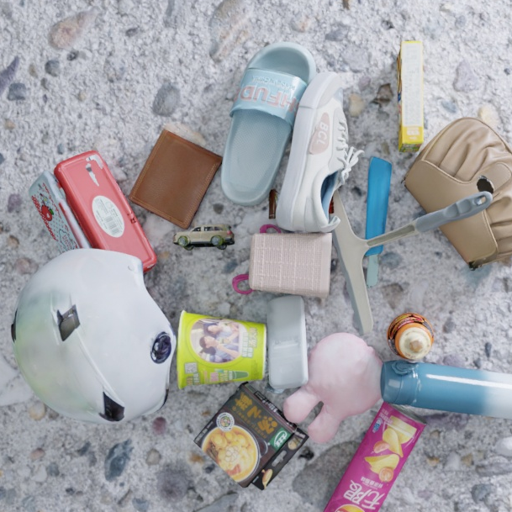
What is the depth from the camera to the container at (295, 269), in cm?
108.8
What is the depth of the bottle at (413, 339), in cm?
105.1
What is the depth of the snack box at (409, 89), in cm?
108.0
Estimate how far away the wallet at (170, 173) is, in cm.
114.2
